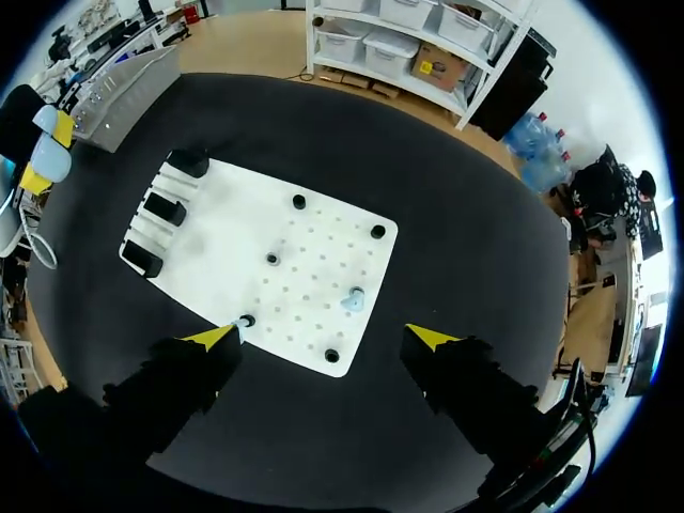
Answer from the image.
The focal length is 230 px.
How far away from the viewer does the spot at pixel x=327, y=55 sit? 1126 mm
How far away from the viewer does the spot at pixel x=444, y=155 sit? 254 mm
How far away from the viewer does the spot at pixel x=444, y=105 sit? 1126 mm
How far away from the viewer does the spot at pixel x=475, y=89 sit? 1136 mm
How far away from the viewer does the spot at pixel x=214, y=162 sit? 225 mm
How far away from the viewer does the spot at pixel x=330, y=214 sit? 217 mm
